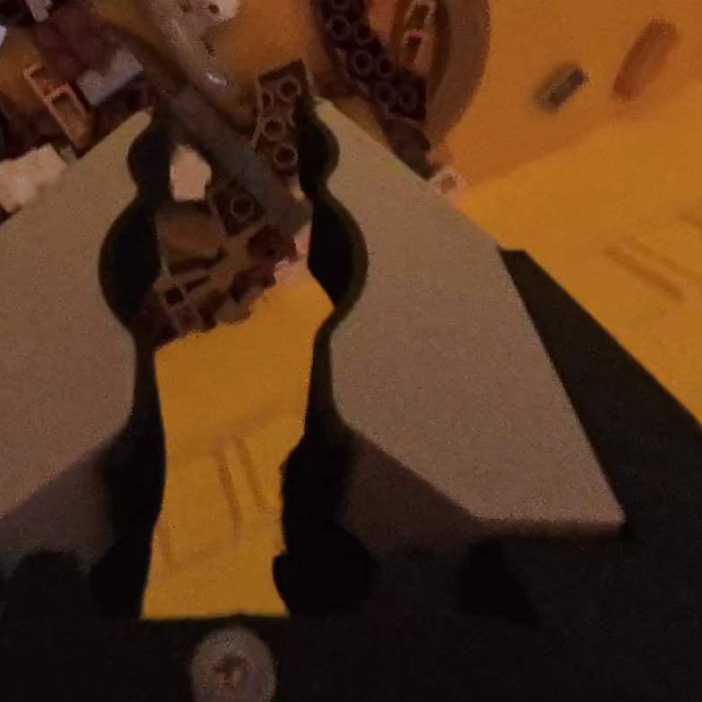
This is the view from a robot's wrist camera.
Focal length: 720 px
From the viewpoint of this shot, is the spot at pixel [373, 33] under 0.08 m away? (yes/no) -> No
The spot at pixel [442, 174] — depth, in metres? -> The depth is 0.221 m.
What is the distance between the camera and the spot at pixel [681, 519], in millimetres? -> 75 mm, roughly.
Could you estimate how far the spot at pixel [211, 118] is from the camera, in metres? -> Looks like 0.170 m.
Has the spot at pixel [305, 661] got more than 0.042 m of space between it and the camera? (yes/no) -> Yes
